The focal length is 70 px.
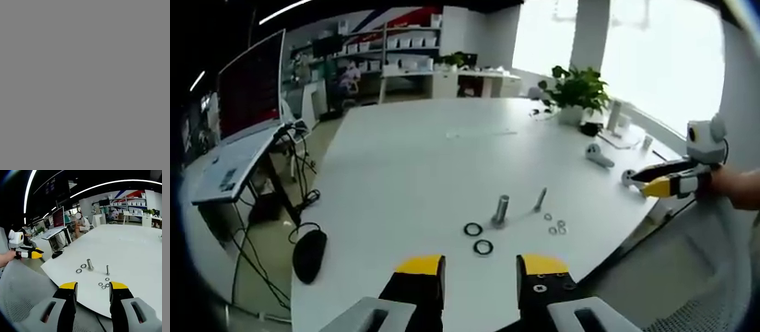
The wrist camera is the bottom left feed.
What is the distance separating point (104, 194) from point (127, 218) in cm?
270.3

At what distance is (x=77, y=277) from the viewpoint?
35.9cm

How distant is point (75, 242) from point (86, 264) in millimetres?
439

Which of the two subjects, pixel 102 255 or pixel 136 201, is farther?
pixel 136 201

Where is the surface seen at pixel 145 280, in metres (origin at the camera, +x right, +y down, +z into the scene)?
(0.275, 0.134, 0.196)

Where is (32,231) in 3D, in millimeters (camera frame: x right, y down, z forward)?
(-3401, -1310, 3985)

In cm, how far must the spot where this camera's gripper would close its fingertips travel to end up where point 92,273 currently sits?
23.8

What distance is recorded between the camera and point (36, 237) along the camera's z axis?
297.2 centimetres

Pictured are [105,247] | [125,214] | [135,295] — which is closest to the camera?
[135,295]

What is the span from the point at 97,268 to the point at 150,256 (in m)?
0.363

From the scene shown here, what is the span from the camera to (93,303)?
0.710 feet

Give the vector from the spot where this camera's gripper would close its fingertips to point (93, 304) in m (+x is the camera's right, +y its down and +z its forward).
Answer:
(0.012, 0.146, 0.086)

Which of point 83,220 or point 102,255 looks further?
point 83,220

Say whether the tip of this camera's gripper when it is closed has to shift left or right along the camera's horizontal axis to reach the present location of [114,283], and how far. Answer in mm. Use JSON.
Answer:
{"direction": "right", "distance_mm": 18}

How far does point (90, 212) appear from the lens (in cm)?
542.7

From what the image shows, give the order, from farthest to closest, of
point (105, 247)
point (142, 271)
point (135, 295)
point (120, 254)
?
point (105, 247) → point (120, 254) → point (142, 271) → point (135, 295)

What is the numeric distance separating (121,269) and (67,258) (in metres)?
0.396

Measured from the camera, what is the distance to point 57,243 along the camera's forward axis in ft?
9.386

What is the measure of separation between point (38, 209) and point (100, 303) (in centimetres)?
583.5

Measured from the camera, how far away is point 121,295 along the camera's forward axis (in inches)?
2.37

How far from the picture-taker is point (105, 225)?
117.2 centimetres

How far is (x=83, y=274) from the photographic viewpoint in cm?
36.3

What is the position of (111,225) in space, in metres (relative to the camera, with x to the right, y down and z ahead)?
(0.506, -0.447, 1.088)

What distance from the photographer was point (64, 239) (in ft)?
8.014

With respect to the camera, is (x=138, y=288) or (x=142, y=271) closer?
(x=138, y=288)

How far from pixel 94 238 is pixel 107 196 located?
18.643 feet

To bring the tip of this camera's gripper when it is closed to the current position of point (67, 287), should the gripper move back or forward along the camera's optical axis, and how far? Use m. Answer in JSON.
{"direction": "back", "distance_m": 0.040}
